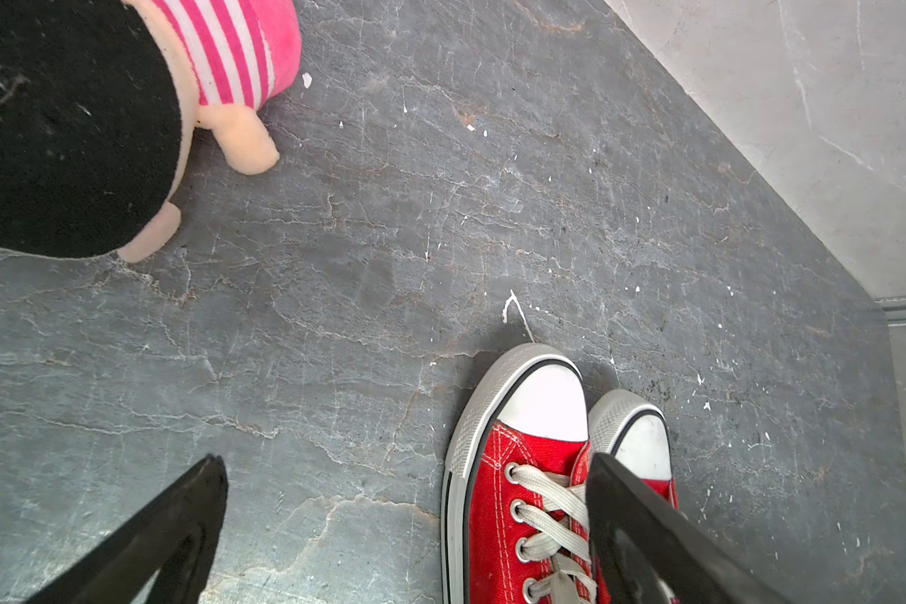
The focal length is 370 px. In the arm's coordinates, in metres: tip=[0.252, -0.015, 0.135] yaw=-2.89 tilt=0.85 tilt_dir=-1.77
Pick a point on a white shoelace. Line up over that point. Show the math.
White shoelace: at (563, 496)
Spot straight below the gripper: (307, 429)
Offset right in the image ≈ 0.125 m
Offset up in the image ≈ -0.032 m
Image right, in the arm's axes = (cos(yaw), sin(yaw)) = (cos(-2.89), sin(-2.89)) = (-0.969, -0.249)
Image up, in the arm's axes = (-sin(yaw), cos(yaw)) = (0.249, -0.969)
Move = offset right × image right + offset up × image up = 0.125 × (-0.969, -0.249) + (-0.032) × (0.249, -0.969) = (-0.129, 0.000) m
New position = tip + move = (0.252, -0.015) + (-0.129, 0.000) = (0.123, -0.015) m
Distance to move = √((-0.129)² + 0.000²) = 0.129 m
Lined up before the move (within 0.02 m)? 0.129 ≥ 0.02, so no
